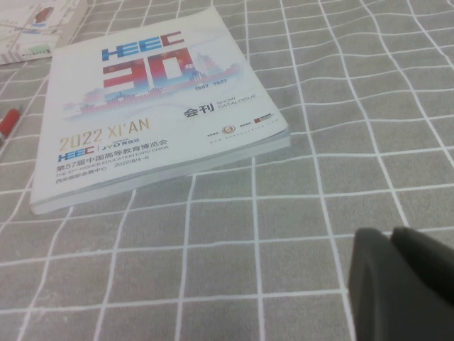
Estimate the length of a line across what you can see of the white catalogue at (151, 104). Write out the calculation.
Real size: about 20.1 cm
Edges: (40, 135), (256, 75)
Size in the image = sqrt((256 - 40)^2 + (135 - 75)^2) = 224 px
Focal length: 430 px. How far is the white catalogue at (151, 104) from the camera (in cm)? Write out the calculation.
Depth = focal length * real size / size in the image = 430 * 20.1 / 224 = 38.6 cm
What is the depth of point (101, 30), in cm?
56.7
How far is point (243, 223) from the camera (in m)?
0.284
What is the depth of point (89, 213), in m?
0.320
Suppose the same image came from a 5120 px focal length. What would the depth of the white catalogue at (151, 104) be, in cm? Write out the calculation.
Depth = focal length * real size / size in the image = 5120 * 20.1 / 224 = 459.4 cm
